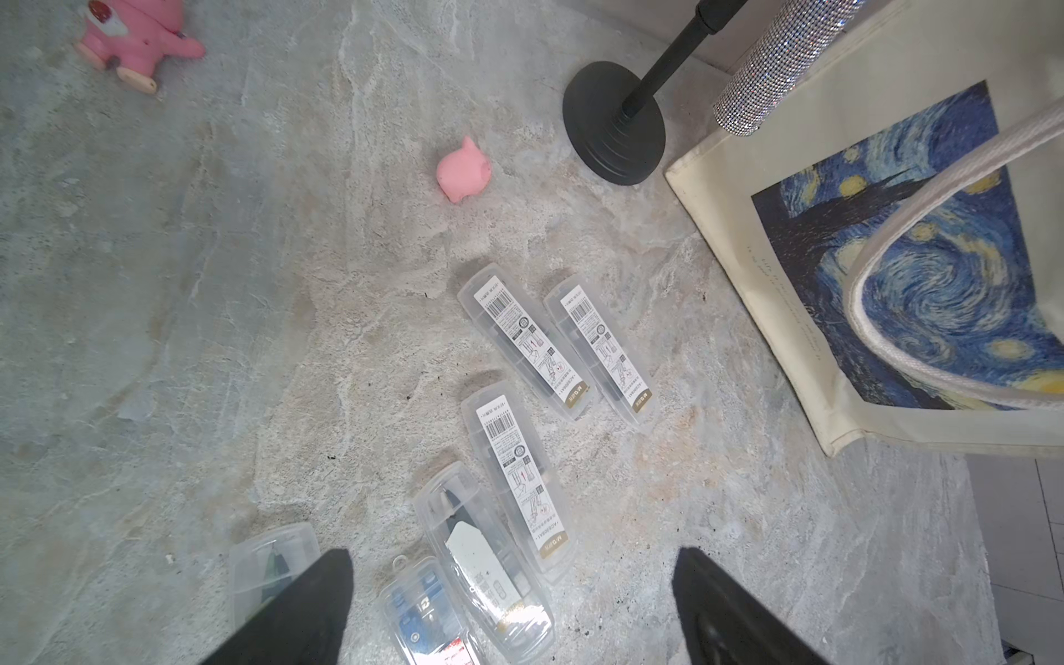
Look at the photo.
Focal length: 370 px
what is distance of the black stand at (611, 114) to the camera Roughly 349 millimeters.
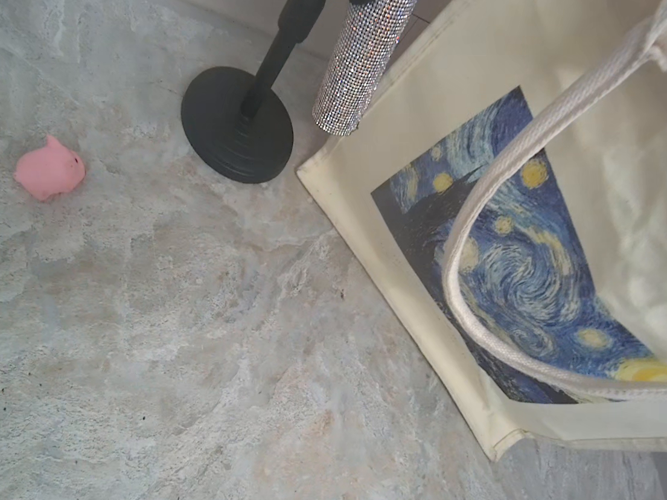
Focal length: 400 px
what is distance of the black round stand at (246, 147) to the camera Roughly 375 millimeters.
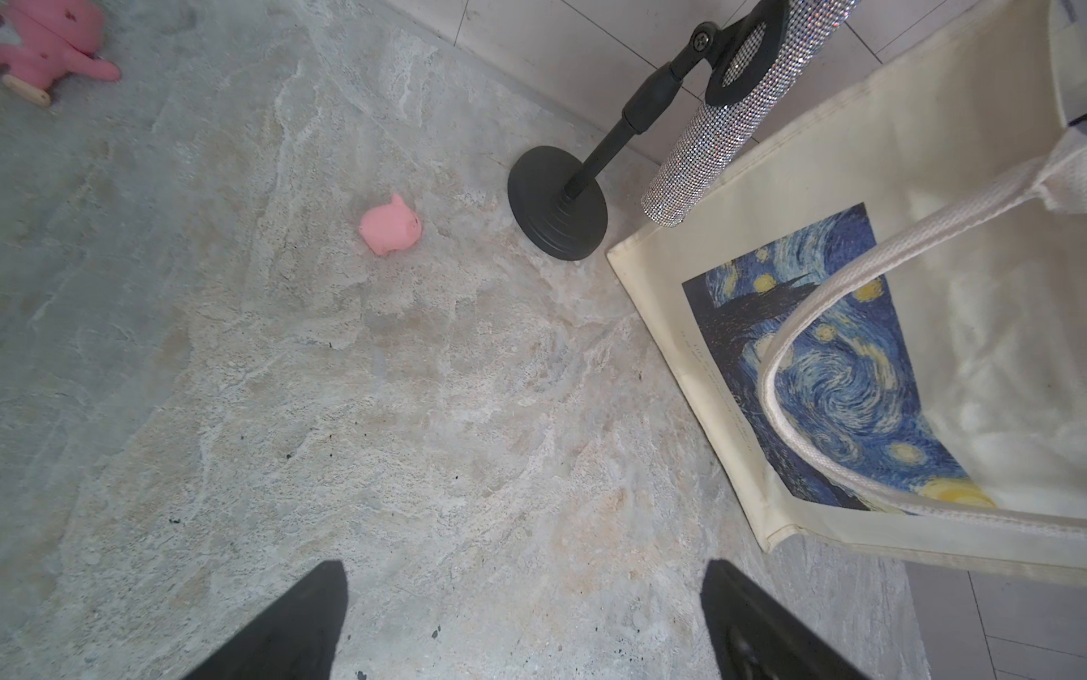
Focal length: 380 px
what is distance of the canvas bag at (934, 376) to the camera Roughly 222 millimeters.
